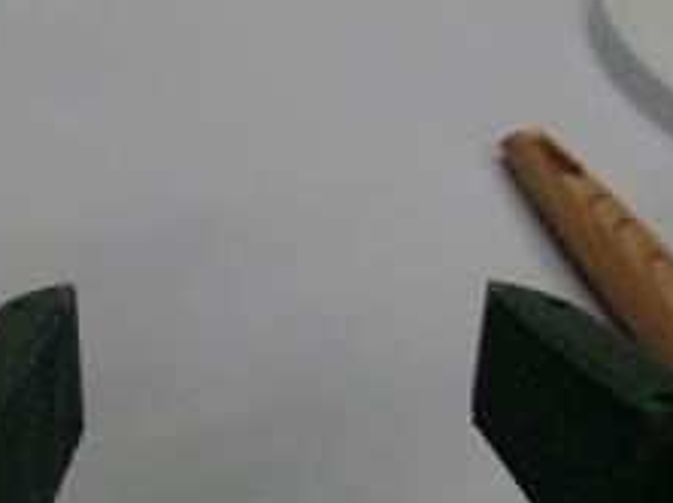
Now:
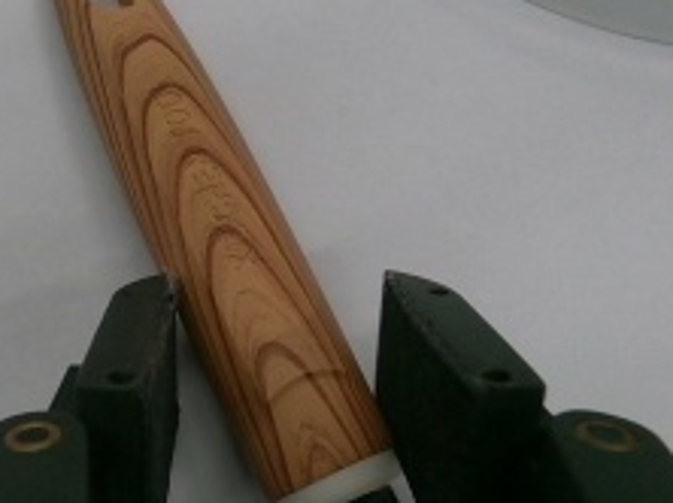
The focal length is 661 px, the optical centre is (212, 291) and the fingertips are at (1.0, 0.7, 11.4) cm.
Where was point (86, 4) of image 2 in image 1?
[556, 172]
